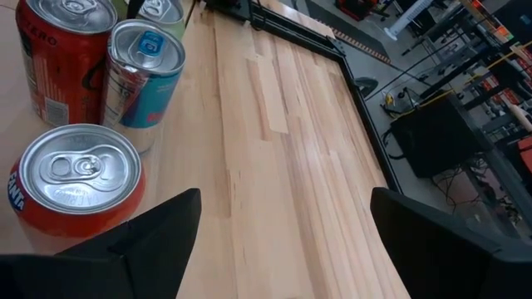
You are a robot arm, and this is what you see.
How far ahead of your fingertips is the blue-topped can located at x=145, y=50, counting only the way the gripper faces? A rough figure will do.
approx. 0.11 m

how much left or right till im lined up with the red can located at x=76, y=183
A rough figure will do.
left: 0.11 m

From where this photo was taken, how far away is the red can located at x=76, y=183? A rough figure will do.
approx. 0.14 m

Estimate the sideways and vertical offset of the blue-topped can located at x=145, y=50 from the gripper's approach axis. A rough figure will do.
left: 0.10 m, up: 0.06 m

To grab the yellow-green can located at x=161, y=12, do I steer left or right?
left

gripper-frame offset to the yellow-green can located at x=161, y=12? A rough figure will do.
left: 0.10 m, up: 0.09 m, forward: 0.17 m

